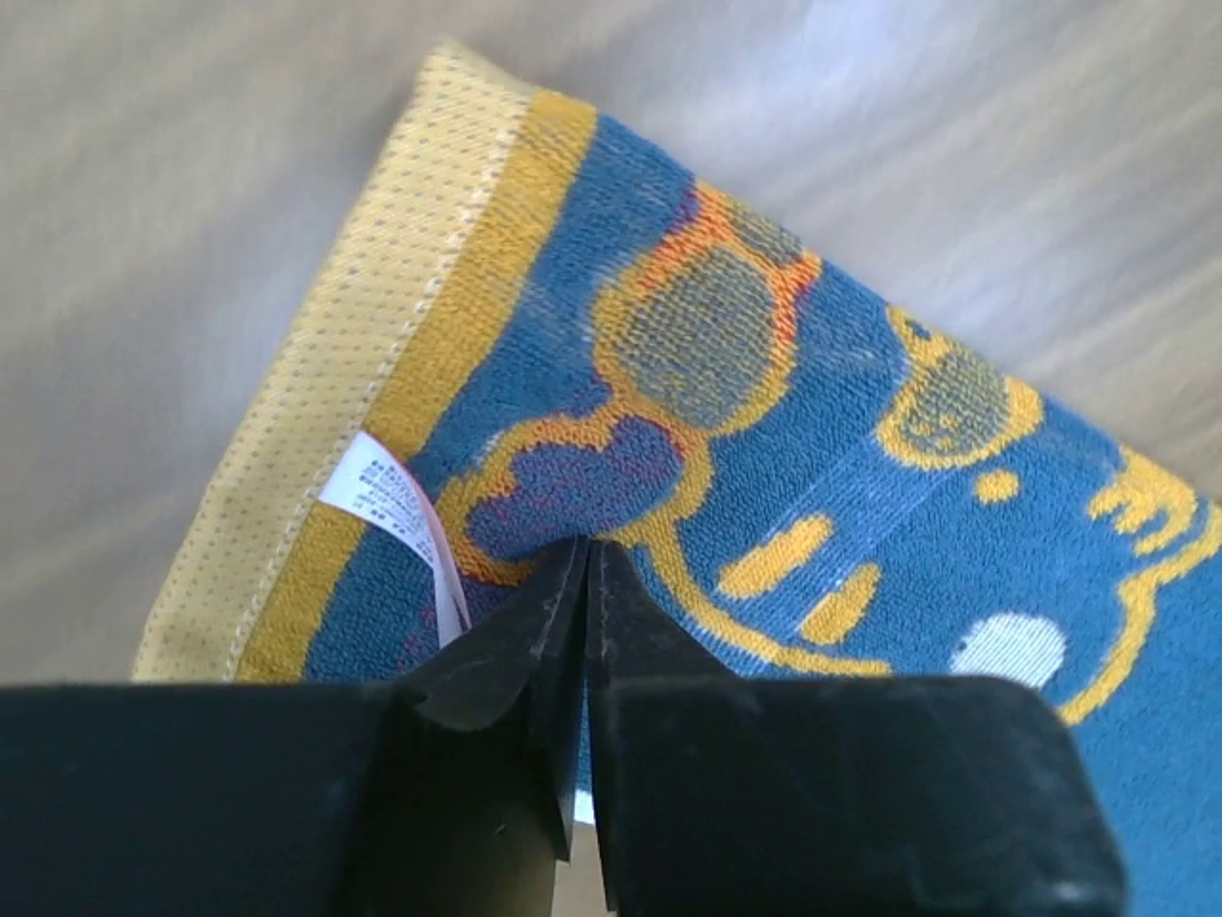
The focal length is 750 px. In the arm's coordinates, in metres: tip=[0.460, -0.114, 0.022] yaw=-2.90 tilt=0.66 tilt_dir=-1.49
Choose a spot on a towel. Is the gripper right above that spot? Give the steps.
Towel: pixel (587, 348)
Spot straight below the gripper: (585, 544)
Offset right in the picture ≈ 0.000 m
Offset up in the picture ≈ 0.040 m
Picture right, in the arm's axes = (cos(yaw), sin(yaw)) = (cos(-2.90), sin(-2.90)) = (-0.971, -0.239)
Picture up, in the arm's axes = (-sin(yaw), cos(yaw)) = (0.239, -0.971)
Move = offset right × picture right + offset up × picture up = 0.000 × (-0.971, -0.239) + 0.040 × (0.239, -0.971) = (0.010, -0.039) m
Goal = tip + move = (0.460, -0.114) + (0.010, -0.039) = (0.470, -0.153) m
Length of the move = √(0.010² + (-0.039)²) = 0.040 m
Lined up (within 0.02 m)? 0.040 ≥ 0.02, so no
